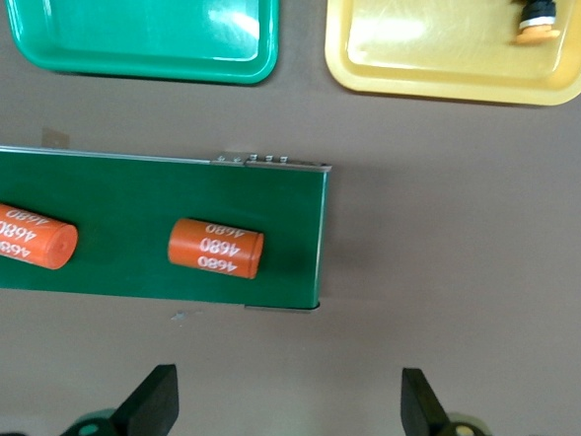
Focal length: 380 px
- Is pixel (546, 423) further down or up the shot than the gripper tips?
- Down.
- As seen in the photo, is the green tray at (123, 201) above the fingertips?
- Yes.
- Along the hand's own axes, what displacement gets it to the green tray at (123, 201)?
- Left: 179 mm, up: 71 mm, forward: 222 mm.
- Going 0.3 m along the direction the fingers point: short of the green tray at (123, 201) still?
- No.
